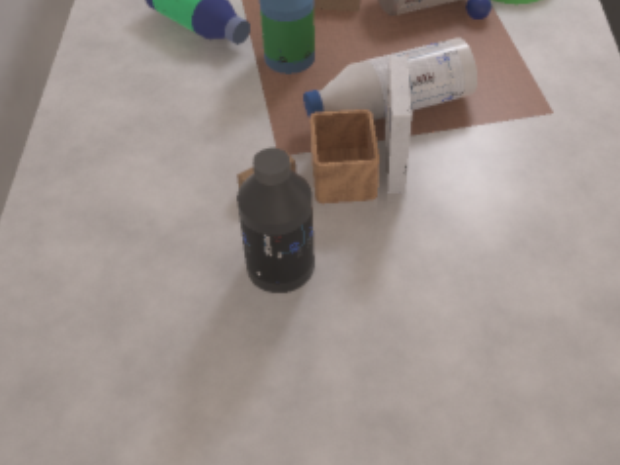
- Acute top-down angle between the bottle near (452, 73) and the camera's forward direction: 73 degrees
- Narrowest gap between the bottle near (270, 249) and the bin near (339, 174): 5.2 centimetres
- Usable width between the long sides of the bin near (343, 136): 5.5 centimetres
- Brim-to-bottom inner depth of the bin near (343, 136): 5.1 centimetres
